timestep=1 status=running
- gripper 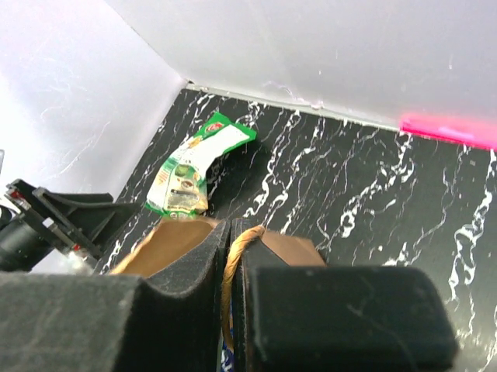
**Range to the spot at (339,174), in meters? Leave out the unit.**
0.530

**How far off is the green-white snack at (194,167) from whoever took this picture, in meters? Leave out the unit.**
0.597

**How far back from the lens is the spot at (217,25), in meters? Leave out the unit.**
0.550

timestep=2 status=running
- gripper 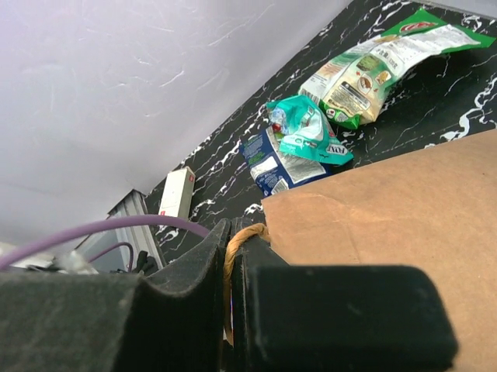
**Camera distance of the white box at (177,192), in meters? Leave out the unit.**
0.630

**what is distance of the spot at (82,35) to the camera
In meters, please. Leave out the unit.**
0.519

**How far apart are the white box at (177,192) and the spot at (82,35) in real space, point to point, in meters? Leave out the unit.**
0.325

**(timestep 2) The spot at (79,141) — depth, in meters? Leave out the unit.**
0.629

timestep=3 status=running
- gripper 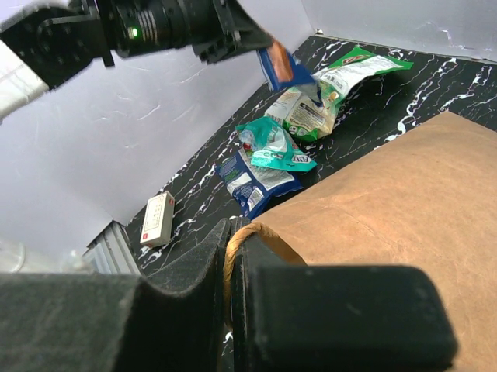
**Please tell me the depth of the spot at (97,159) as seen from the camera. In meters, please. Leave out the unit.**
0.685

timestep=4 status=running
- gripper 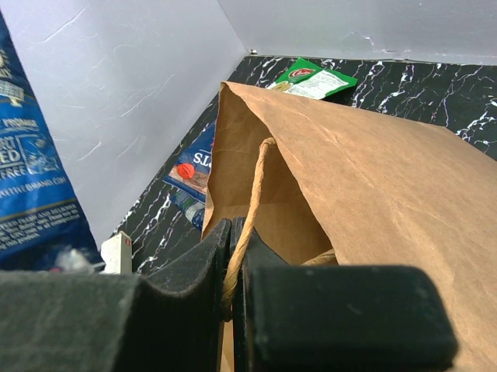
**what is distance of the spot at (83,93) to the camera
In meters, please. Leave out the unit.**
0.606

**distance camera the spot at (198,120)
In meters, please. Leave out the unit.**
0.777

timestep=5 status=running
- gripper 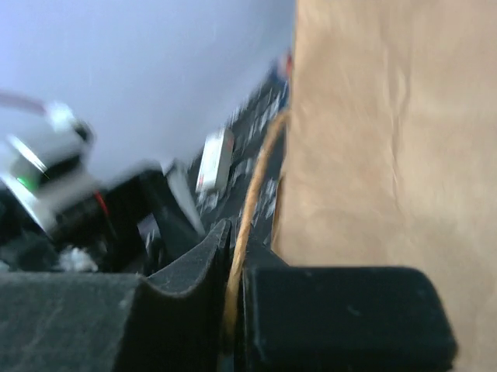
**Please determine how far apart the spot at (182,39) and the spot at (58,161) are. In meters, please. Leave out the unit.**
0.463

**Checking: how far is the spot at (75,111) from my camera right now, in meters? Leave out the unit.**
0.604

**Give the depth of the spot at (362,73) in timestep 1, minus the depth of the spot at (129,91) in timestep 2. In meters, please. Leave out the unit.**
-0.144

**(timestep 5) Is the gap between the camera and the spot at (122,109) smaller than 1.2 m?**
yes

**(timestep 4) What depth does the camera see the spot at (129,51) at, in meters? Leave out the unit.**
0.641

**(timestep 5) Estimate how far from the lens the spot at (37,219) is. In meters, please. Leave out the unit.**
0.220

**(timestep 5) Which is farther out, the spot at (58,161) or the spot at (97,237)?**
spot at (97,237)

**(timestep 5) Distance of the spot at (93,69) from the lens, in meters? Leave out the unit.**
0.571

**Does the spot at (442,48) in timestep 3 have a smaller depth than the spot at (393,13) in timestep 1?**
no

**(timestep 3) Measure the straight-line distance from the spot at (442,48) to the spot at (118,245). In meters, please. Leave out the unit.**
0.806

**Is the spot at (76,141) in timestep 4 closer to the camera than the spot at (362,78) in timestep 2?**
no

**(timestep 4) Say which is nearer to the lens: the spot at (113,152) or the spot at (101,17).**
spot at (101,17)

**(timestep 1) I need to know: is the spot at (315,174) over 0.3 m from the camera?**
yes

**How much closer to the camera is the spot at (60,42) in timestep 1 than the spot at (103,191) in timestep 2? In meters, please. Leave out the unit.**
0.114

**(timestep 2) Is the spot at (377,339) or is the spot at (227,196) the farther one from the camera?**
spot at (227,196)

